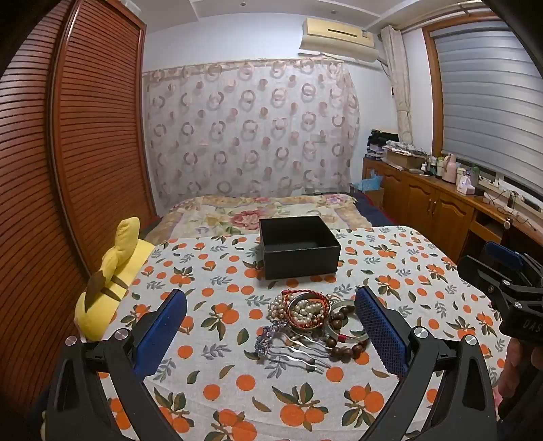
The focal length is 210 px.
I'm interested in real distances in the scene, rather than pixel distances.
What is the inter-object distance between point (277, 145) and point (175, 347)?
2130 millimetres

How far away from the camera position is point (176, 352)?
0.702ft

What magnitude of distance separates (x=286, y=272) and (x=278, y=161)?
197.1 cm

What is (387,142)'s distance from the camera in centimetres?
170.6

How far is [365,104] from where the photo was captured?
1.913 metres

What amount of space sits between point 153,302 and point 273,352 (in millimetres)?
210

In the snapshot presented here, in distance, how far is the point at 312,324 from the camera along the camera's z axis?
24.4 cm

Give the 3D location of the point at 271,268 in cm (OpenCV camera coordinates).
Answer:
(0.0, 6.1, 33.6)

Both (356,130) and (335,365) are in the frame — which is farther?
(356,130)

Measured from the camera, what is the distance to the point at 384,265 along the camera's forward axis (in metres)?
0.368

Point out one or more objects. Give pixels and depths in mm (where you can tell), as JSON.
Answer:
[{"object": "cloth", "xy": [400, 271], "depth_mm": 347}, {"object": "yellow plush toy", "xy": [112, 271], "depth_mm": 429}, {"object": "box", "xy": [299, 247]}, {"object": "cream curtain", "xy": [251, 129], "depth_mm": 1959}]

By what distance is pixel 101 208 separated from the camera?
2.277 ft

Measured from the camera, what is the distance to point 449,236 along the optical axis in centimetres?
108.9

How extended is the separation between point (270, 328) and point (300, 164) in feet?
6.998

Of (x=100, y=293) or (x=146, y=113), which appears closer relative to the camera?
(x=100, y=293)

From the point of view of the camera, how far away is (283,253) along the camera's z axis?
0.325 m

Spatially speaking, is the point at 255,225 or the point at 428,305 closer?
the point at 428,305

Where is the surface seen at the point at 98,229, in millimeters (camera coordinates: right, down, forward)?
(-739, -8, 665)
